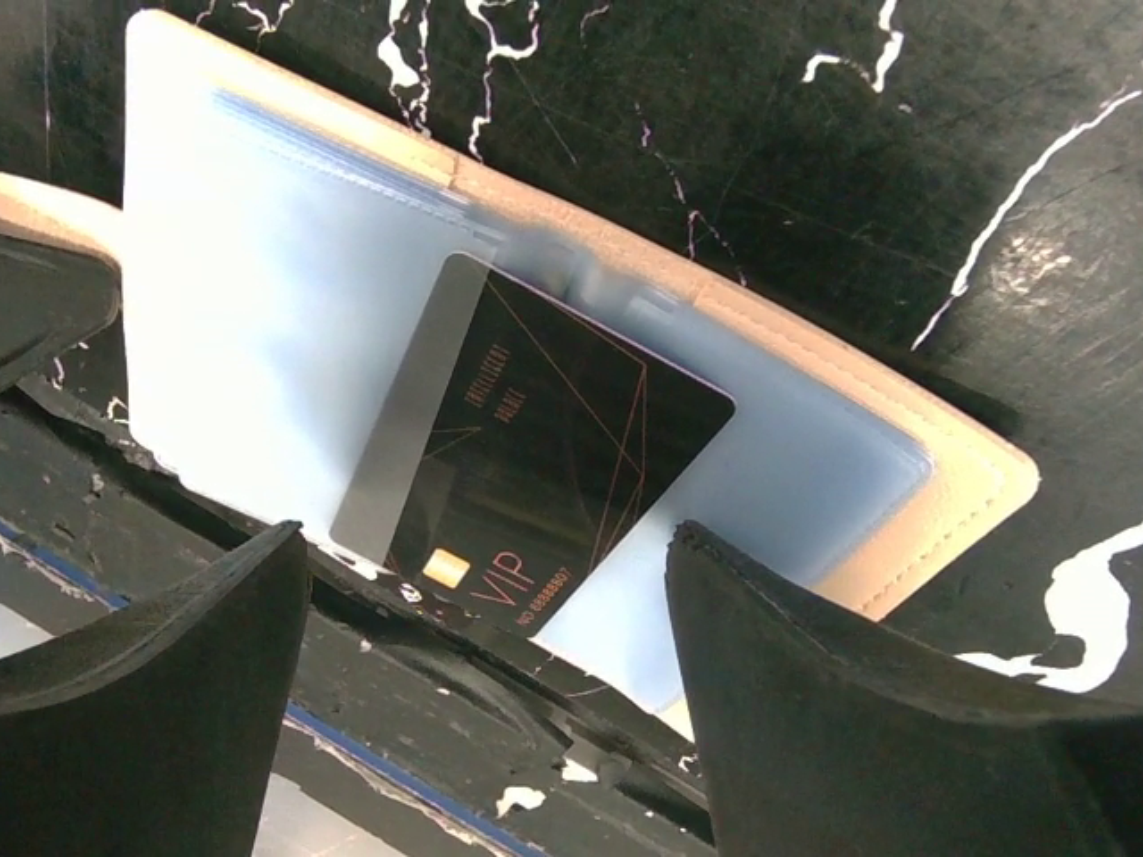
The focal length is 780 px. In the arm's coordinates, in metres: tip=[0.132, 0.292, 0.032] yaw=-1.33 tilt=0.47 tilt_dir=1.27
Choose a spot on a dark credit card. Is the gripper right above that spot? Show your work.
Dark credit card: pixel (575, 424)
Spot straight below the gripper: (509, 497)
Offset right in the image ~ 0.013 m
Offset up in the image ~ 0.022 m
Image right, in the arm's axes = (cos(yaw), sin(yaw)) = (cos(-1.33), sin(-1.33)) = (0.238, -0.971)
Image up, in the arm's axes = (-sin(yaw), cos(yaw)) = (0.971, 0.238)
Move = offset right * image right + offset up * image up = 0.013 * (0.238, -0.971) + 0.022 * (0.971, 0.238) = (0.024, -0.007) m
Target = tip + move = (0.132, 0.292) + (0.024, -0.007) = (0.156, 0.285) m
Distance to move = sqrt(0.024**2 + (-0.007)**2) = 0.025 m
Lined up (within 0.02 m)? 0.025 >= 0.02, so no
